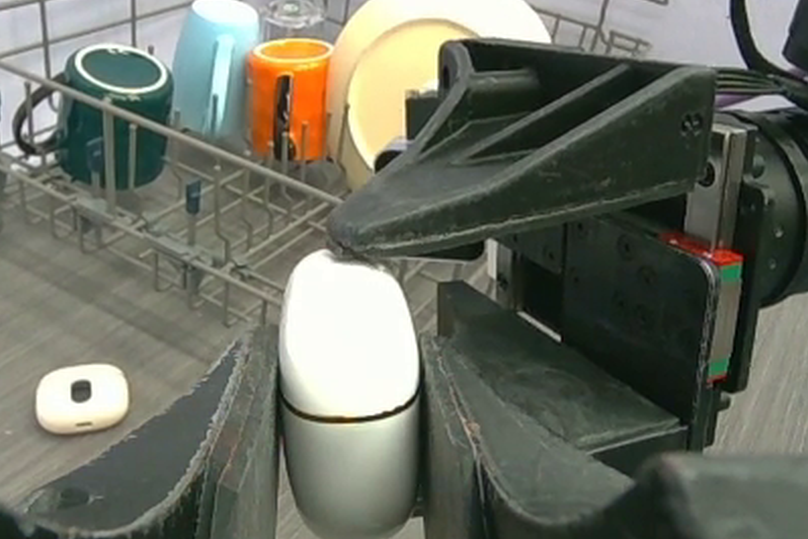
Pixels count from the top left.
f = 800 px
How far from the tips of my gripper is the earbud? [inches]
Estimated at 1.2 in.
